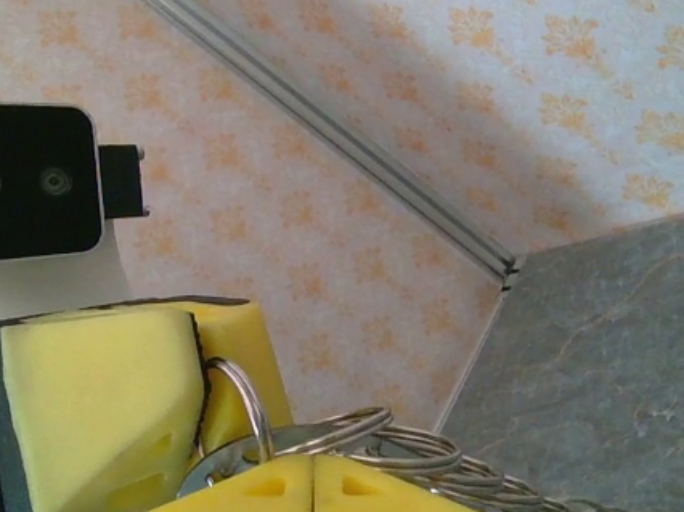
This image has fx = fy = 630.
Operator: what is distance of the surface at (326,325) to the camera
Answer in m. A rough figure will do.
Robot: 0.82 meters
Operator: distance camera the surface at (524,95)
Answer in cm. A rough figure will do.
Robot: 63 centimeters
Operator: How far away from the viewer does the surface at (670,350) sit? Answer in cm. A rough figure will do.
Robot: 54 centimeters
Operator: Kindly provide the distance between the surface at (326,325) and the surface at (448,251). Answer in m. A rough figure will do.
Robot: 0.21 meters
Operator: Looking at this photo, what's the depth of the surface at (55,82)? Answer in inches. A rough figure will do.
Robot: 28 inches
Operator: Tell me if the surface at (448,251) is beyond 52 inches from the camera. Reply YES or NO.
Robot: NO
